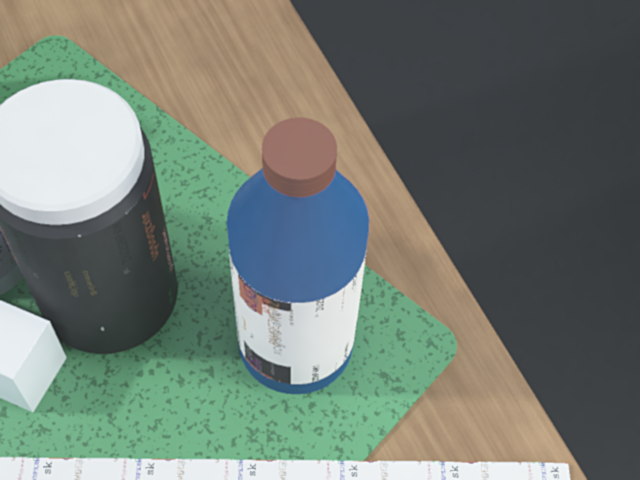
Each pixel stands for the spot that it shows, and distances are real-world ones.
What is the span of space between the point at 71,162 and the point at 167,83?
22.7 cm

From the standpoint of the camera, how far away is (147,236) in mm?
481

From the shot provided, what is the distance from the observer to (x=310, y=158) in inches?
15.80

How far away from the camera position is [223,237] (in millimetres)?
595

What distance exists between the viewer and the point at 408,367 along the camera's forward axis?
55.7 cm

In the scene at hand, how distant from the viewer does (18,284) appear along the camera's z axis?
57.6 cm

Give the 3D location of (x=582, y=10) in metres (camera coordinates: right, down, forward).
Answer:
(0.389, -0.340, 1.507)

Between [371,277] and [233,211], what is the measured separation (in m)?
0.158

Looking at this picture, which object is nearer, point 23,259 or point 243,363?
point 23,259

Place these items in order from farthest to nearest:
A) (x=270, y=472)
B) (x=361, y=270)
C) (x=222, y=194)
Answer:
(x=222, y=194), (x=270, y=472), (x=361, y=270)

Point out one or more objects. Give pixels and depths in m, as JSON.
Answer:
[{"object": "bottle", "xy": [297, 260], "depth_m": 0.430}]

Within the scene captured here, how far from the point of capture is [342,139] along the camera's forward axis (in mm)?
636

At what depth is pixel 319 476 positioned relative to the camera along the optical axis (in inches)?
20.69

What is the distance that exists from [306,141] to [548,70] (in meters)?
1.112

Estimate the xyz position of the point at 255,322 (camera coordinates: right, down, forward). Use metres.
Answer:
(-0.031, 0.039, 0.485)

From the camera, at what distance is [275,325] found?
1.561 feet

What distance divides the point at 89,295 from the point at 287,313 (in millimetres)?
100

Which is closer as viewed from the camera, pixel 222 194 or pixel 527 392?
pixel 527 392
